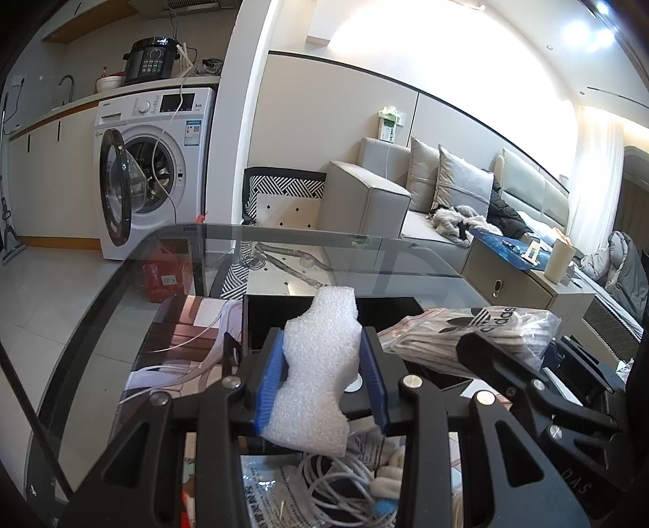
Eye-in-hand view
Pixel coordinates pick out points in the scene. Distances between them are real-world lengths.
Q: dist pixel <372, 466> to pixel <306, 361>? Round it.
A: 12 centimeters.
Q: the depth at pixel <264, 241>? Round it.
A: 53 centimeters.
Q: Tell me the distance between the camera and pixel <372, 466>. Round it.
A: 14 centimeters.
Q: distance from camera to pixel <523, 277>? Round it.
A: 60 centimeters.
